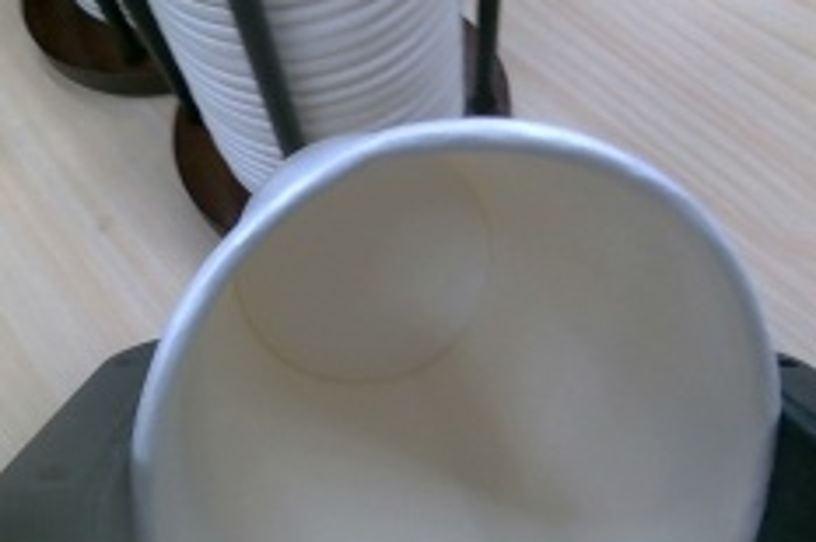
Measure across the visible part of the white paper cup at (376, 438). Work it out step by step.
Physical size ≈ 6.5 cm
Edges: (134, 438), (772, 438)
Apparent size = 772 - 134 = 638 px
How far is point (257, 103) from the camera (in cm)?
17.8
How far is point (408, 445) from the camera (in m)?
0.135
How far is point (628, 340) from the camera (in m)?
0.095
